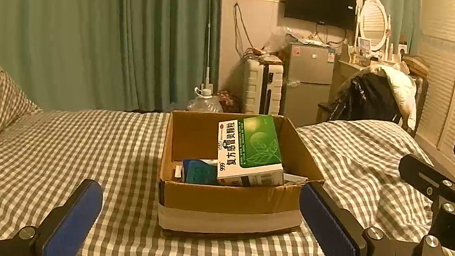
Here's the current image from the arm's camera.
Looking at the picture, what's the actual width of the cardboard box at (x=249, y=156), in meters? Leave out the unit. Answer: 0.076
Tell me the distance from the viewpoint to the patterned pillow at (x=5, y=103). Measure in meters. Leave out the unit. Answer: 0.537
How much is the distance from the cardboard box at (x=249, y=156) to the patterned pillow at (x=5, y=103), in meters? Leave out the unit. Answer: 0.696
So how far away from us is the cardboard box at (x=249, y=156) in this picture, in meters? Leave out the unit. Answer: 0.280
